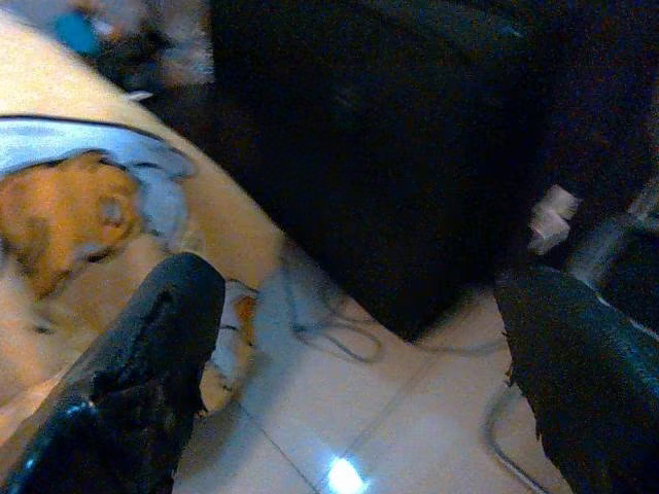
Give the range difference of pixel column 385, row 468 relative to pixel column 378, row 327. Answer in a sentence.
Depth difference is -173 mm.
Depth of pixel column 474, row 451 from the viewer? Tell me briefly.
726 mm, roughly.
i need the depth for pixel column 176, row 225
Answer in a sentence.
The camera is 490 mm from pixel column 176, row 225.
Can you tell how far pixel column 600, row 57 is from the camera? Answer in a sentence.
I'd estimate 548 mm.
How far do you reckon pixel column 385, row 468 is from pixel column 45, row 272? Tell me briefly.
About 606 mm, straight-line.
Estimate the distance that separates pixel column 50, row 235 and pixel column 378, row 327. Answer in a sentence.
I get 647 mm.
